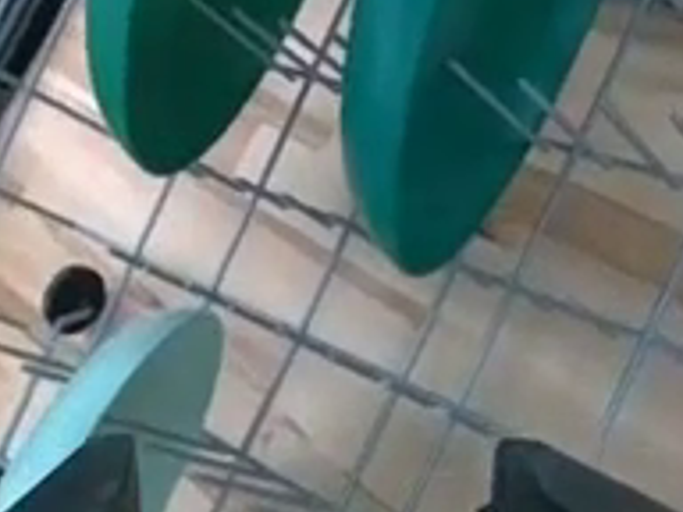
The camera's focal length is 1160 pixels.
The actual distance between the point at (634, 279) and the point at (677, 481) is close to 9.4 centimeters.
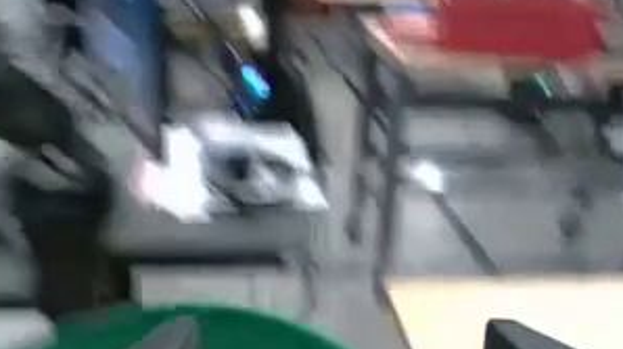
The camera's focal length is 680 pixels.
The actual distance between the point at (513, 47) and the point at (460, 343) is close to 153.4 centimeters.
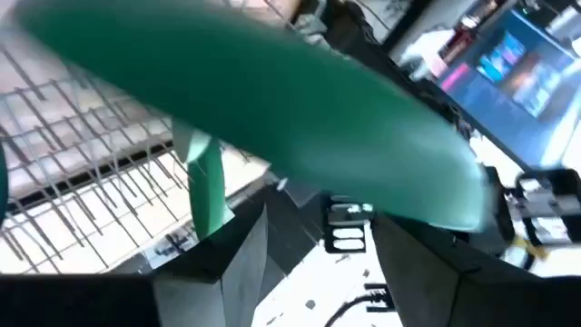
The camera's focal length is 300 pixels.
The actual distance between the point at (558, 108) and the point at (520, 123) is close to 18.5 centimeters.
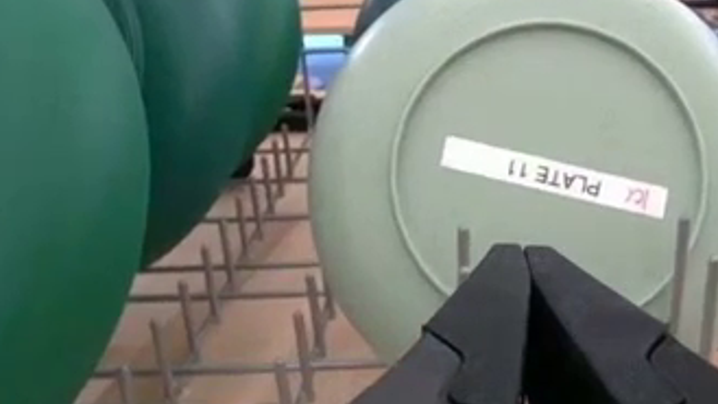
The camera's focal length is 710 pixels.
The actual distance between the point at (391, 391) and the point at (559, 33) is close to 20.8 centimeters.
